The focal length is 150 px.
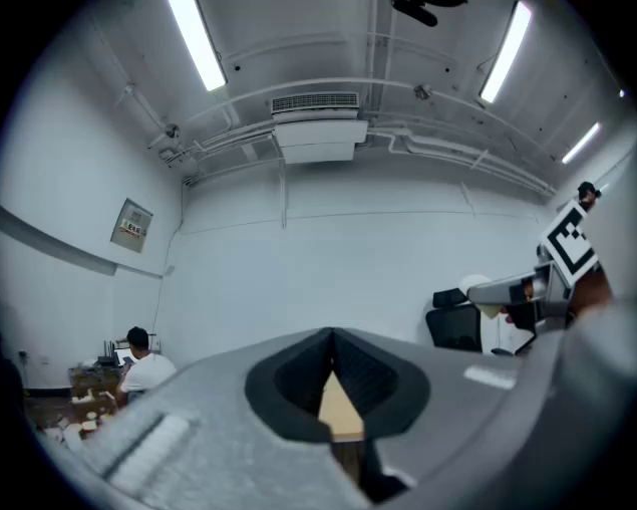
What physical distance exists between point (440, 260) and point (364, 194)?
3.679 feet

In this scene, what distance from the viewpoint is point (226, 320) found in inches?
51.31

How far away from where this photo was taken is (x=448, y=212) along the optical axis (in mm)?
1497

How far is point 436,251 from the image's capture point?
1369 millimetres

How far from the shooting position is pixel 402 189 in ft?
5.359

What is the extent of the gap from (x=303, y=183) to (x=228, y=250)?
3.862 ft

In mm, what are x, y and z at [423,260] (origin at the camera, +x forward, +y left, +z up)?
(1353, -1073, -56)

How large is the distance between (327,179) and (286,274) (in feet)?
4.055

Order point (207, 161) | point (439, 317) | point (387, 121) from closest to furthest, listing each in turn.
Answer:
point (439, 317), point (387, 121), point (207, 161)

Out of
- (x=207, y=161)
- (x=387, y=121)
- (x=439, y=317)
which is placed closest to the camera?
(x=439, y=317)

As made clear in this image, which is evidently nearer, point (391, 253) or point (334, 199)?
point (391, 253)

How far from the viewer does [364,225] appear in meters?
1.512

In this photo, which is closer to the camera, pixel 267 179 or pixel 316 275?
pixel 316 275

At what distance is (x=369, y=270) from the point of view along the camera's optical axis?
1.371 metres

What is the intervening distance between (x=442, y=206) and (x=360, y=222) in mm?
1154

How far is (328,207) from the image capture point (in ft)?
5.242

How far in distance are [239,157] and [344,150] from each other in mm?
1377

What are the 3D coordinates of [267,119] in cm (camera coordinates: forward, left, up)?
(132.4, 58.3, 151.5)

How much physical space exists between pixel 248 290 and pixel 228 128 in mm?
1813

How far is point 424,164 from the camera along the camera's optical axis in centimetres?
174.9

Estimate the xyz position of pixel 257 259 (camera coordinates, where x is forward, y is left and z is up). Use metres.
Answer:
(1.476, 0.620, -0.046)

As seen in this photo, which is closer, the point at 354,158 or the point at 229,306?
the point at 229,306

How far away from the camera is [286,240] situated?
59.75 inches
